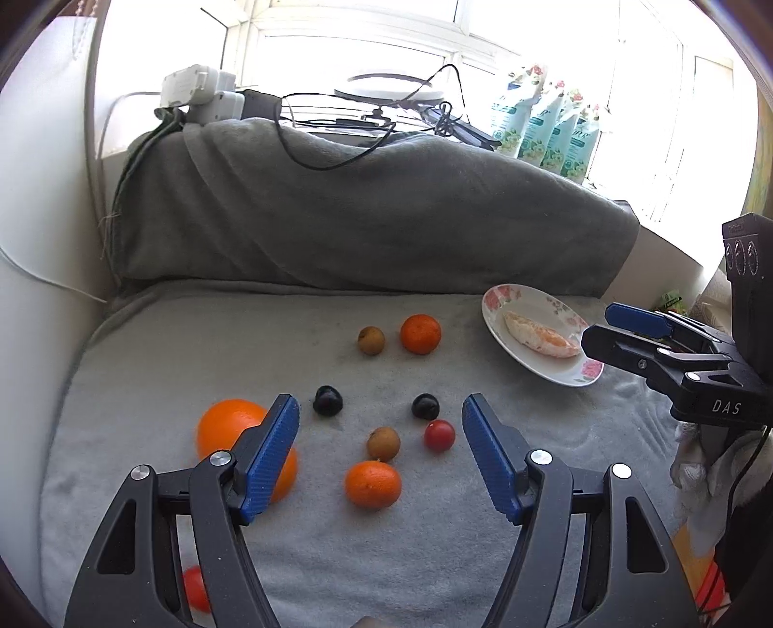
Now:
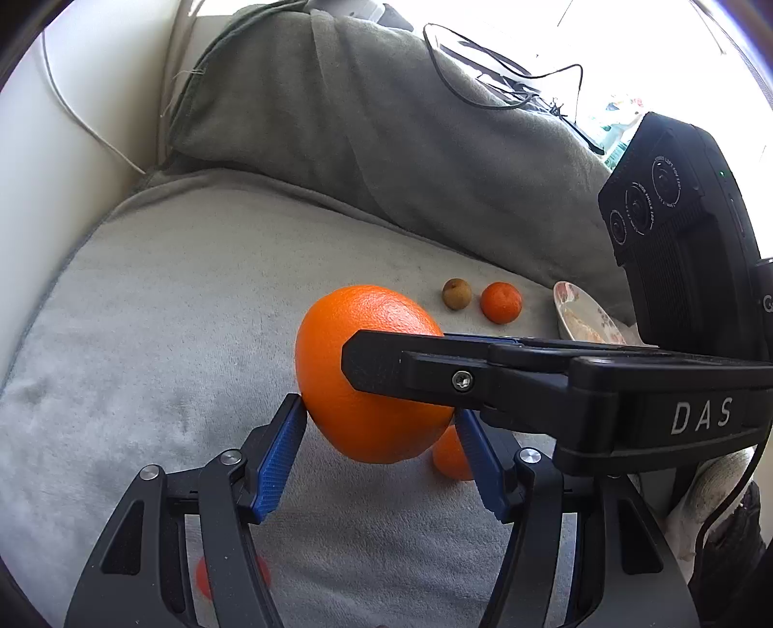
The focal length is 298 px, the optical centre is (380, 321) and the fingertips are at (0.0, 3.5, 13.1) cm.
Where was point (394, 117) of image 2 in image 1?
[275, 201]
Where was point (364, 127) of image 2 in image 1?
[255, 219]
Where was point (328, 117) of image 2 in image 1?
[227, 218]
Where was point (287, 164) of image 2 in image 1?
[211, 265]
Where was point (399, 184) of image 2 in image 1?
[303, 255]
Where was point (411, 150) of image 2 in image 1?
[300, 224]
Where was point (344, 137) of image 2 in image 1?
[244, 232]
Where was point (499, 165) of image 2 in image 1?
[380, 208]
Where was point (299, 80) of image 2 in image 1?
[194, 195]
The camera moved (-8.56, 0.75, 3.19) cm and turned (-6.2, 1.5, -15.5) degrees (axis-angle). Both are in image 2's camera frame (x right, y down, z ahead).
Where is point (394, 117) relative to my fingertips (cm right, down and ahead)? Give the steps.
Match in image 1: (275, 201)
Lens distortion: too large to triangulate
Estimated depth: about 21.6 cm
Right of the camera: about 1.2 cm
Down from the camera: about -17.8 cm
Offset = (right, down, depth) - fingertips = (1.2, -17.8, 21.6) - (0.0, 3.5, 13.1) = (1.2, -21.3, 8.5) cm
Would the fingertips close on that exact spot? no
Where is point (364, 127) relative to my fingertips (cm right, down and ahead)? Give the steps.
Match in image 1: (255, 219)
Lens distortion: too large to triangulate
Estimated depth: about 22.6 cm
Right of the camera: about -1.5 cm
Down from the camera: about -17.3 cm
Offset = (right, down, depth) - fingertips = (-1.5, -17.3, 22.6) - (0.0, 3.5, 13.1) = (-1.5, -20.8, 9.5) cm
Would the fingertips close on that exact spot? no
